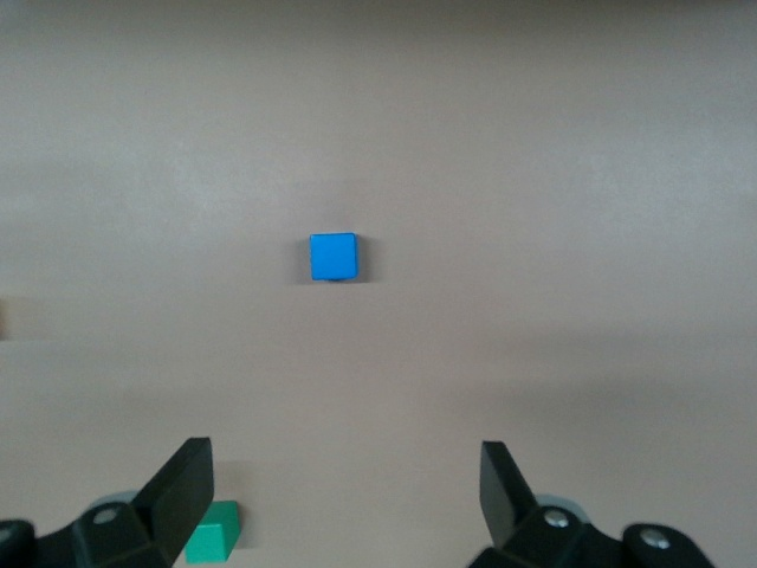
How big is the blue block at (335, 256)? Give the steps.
Physical span ≈ 5.1 cm
Edge pixels: (310, 256), (357, 256)
Apparent span = 357 - 310 = 47 px
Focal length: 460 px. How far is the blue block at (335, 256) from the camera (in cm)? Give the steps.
Depth = focal length · physical span / apparent span = 460 · 5.1 / 47 = 49.9 cm
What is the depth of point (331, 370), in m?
0.557
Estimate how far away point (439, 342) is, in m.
0.552
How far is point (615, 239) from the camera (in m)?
0.535
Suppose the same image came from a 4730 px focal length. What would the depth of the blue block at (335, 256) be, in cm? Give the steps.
Depth = focal length · physical span / apparent span = 4730 · 5.1 / 47 = 513.3 cm
